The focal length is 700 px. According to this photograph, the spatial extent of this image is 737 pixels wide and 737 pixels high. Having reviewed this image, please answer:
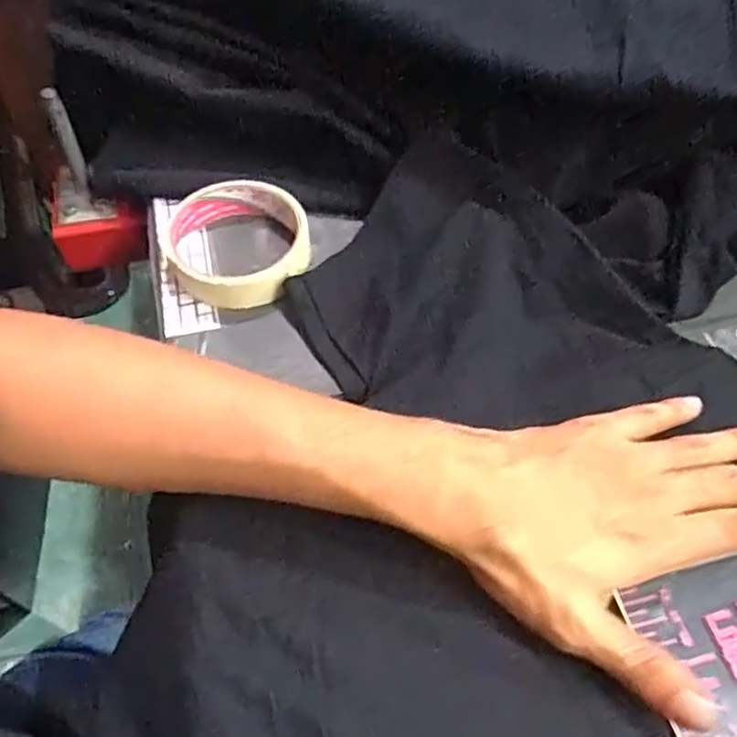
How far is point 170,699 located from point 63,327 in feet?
0.595

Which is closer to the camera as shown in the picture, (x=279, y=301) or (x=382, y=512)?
(x=382, y=512)

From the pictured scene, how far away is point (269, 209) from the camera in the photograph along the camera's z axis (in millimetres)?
467

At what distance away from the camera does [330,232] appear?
46.0 cm

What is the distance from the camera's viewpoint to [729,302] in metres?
0.422

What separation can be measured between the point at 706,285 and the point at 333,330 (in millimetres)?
222

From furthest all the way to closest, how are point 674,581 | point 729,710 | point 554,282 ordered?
point 554,282
point 674,581
point 729,710

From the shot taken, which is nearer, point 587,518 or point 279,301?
point 587,518

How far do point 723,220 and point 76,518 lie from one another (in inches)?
47.67

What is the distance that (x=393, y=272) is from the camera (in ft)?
1.383

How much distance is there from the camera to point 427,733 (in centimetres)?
29.7

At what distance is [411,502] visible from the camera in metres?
0.301

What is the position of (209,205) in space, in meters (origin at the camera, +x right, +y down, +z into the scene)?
(-0.104, -0.107, 0.455)

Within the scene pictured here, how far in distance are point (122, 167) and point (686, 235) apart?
0.378 m

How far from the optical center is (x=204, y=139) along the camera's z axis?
47.7 cm

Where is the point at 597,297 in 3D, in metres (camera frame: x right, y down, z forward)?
(0.137, -0.042, 0.415)

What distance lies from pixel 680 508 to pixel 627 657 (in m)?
0.072

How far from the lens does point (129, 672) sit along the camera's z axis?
1.059ft

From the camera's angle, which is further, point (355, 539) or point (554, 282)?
point (554, 282)

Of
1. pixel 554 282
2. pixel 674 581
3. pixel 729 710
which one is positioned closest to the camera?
pixel 729 710

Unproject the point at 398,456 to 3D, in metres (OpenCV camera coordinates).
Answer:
(0.013, 0.039, 0.305)

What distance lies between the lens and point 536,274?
416mm

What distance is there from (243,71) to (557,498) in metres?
0.332
